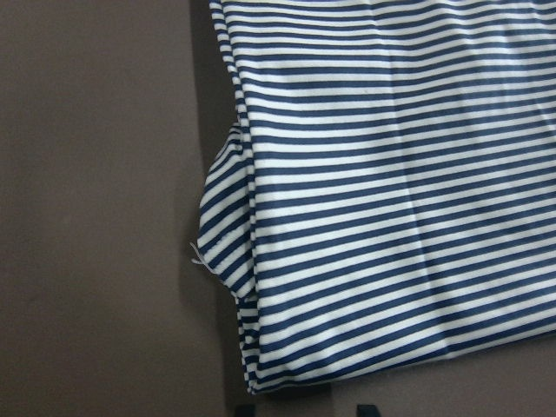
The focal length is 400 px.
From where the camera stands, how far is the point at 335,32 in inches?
7.83

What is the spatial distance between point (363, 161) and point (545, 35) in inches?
5.14

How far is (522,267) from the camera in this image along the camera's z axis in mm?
190

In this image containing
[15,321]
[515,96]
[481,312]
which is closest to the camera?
[15,321]

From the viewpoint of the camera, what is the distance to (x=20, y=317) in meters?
0.159

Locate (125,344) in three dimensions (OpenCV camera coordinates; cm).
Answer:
(-6.2, 5.4, 16.3)

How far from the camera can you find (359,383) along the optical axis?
0.570ft

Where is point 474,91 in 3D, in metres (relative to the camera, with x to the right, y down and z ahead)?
(0.099, -0.060, 0.203)

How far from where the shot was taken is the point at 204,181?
0.180m

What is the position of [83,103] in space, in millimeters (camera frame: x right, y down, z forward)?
(-86, -47, 179)

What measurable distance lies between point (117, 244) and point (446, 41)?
0.187 metres

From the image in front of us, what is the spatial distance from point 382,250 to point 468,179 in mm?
58

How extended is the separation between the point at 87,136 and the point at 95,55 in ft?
0.129

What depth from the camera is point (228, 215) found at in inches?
6.30

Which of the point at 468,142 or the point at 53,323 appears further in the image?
the point at 468,142

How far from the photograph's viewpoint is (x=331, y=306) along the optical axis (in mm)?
168

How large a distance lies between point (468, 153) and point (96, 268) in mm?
179

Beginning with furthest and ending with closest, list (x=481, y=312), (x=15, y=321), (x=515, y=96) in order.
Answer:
(x=515, y=96)
(x=481, y=312)
(x=15, y=321)

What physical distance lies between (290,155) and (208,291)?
0.223ft

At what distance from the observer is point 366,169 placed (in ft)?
0.618

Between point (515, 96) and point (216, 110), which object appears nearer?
point (216, 110)

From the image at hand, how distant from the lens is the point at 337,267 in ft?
0.565
